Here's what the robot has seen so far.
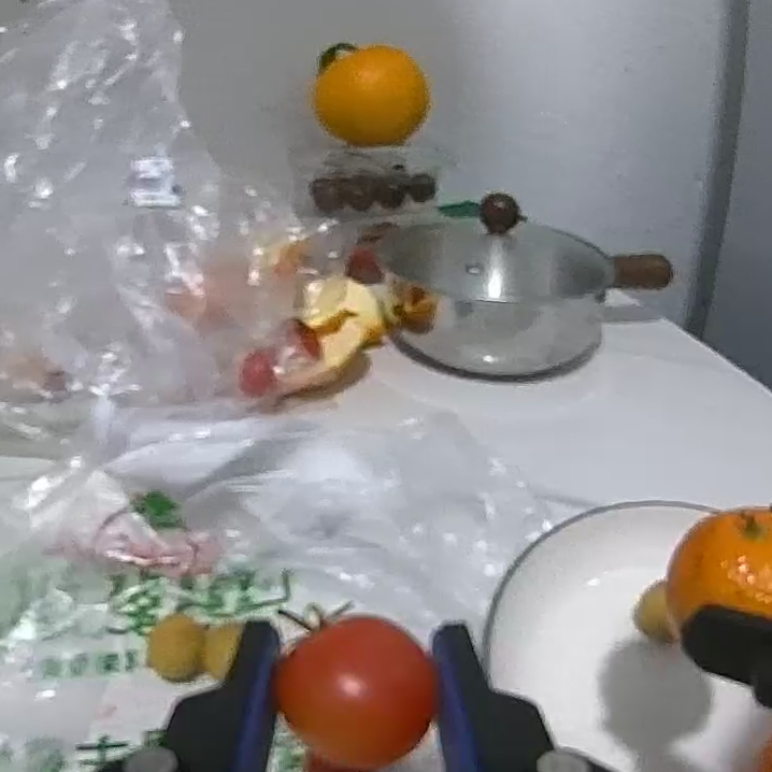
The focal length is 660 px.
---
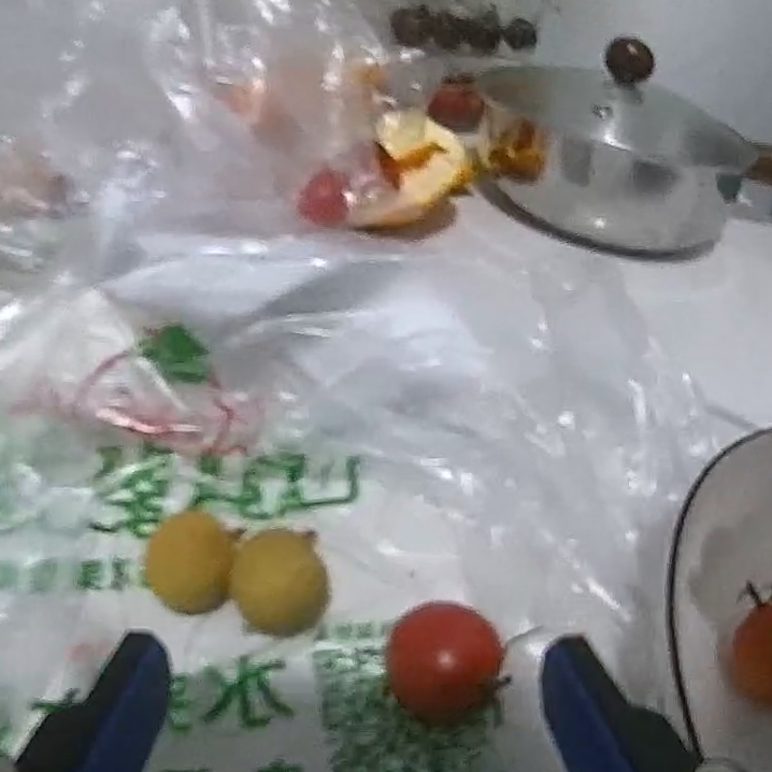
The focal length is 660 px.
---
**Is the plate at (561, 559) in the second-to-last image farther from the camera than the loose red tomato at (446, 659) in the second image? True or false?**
True

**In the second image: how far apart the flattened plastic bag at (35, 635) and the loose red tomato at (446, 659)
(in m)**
0.109 m

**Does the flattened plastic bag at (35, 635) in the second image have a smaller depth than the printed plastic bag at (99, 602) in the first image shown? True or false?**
True

